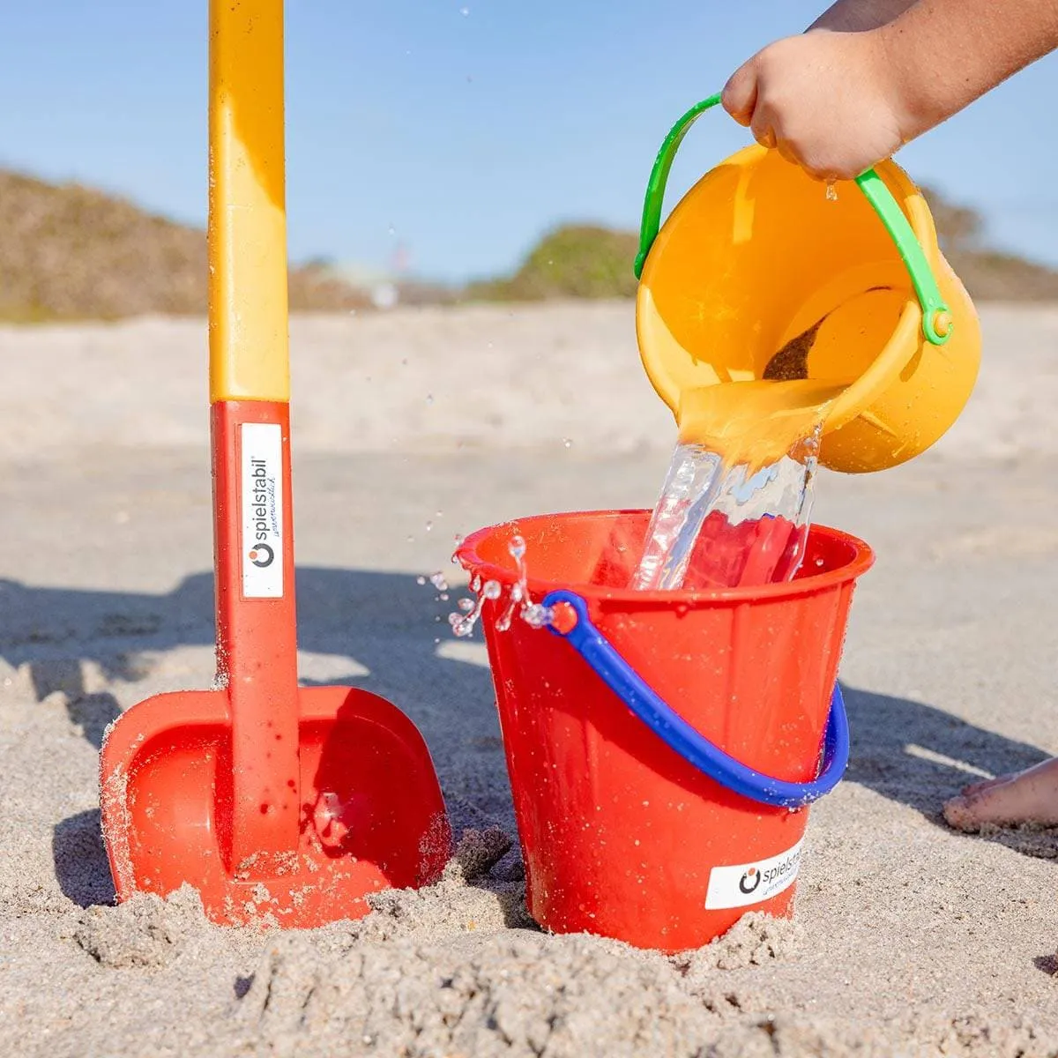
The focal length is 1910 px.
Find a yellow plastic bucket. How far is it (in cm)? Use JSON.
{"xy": [808, 300], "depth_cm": 96.1}
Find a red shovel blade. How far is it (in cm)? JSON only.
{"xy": [335, 808], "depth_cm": 88.8}
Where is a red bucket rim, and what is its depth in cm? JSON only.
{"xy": [661, 597], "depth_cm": 74.2}
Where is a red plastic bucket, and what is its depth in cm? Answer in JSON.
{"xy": [663, 726], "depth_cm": 74.9}
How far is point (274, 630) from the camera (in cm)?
86.4
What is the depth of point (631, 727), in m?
0.764
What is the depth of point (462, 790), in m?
1.000
